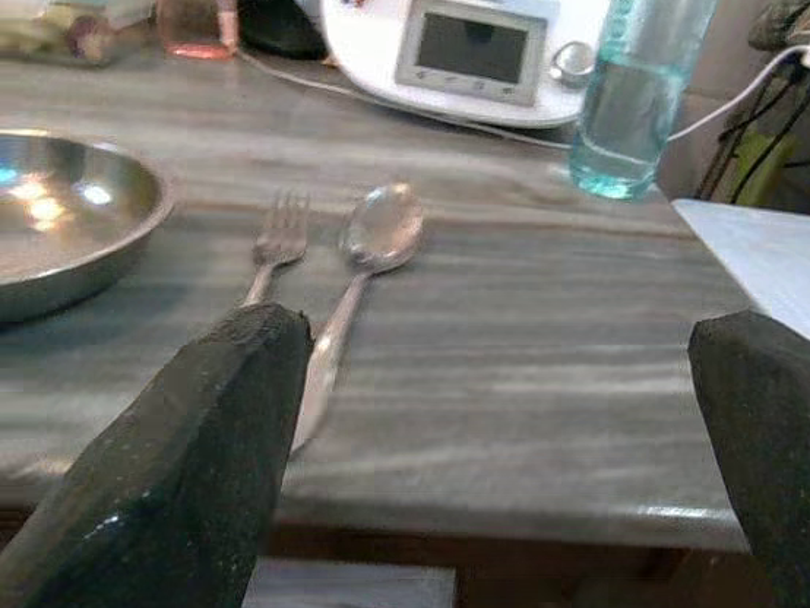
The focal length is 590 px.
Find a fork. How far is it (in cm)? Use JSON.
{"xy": [281, 244], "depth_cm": 30.0}
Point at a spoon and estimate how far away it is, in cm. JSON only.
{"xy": [382, 234], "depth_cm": 30.3}
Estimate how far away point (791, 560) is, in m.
0.07
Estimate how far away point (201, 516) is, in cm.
6.3
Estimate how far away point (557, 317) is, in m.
0.29
